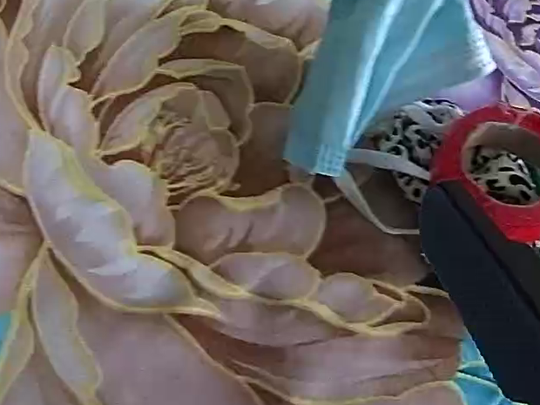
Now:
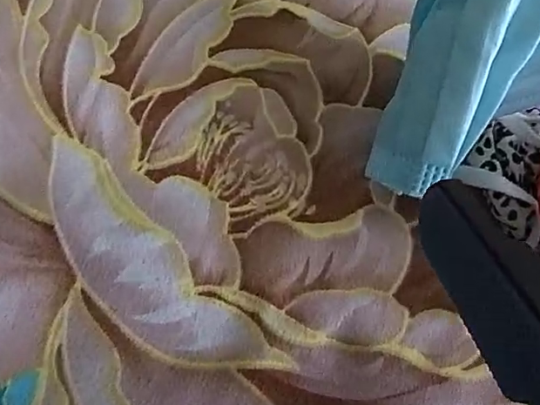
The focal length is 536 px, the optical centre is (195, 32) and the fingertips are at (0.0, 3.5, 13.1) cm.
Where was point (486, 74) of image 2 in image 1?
[369, 70]
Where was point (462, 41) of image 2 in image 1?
[347, 44]
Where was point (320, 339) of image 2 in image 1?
[241, 292]
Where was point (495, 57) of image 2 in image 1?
[377, 56]
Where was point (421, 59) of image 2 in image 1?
[320, 61]
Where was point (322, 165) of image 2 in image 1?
[249, 151]
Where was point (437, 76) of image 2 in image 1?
[328, 73]
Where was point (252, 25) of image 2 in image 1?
[196, 39]
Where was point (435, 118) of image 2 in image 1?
[328, 108]
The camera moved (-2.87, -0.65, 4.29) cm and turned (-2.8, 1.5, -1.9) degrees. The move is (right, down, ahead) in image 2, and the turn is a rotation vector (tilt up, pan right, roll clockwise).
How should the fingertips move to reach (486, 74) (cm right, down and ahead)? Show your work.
In image 1: (369, 70)
Lens distortion: too large to triangulate
Depth by eye ≈ 14.0 cm
Right of the camera ≈ 8.5 cm
Down from the camera ≈ 1.2 cm
From the fingertips = (right, down, depth) − fingertips = (8.5, 1.2, 14.0) − (0.0, 3.5, 13.1) = (8.5, -2.3, 0.9) cm
Would the fingertips close on that exact spot? no
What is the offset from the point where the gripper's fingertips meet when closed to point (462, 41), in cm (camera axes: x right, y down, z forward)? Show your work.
In image 1: (347, 44)
Lens distortion: too large to triangulate
Depth by eye ≈ 14.3 cm
Right of the camera ≈ 7.8 cm
Down from the camera ≈ 0.2 cm
From the fingertips = (right, down, depth) − fingertips = (7.8, 0.2, 14.3) − (0.0, 3.5, 13.1) = (7.8, -3.3, 1.2) cm
Would the fingertips close on that exact spot? no
